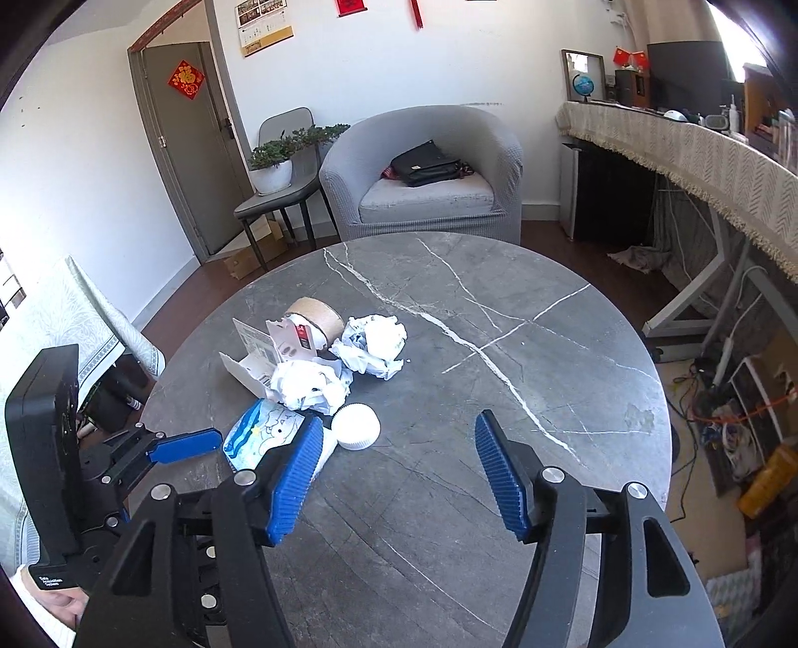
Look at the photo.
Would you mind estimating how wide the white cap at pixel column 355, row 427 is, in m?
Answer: 0.031 m
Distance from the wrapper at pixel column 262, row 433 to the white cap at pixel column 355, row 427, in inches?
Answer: 2.7 in
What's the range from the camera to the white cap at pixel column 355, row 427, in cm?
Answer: 18.7 cm
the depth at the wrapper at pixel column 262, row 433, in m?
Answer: 0.189 m
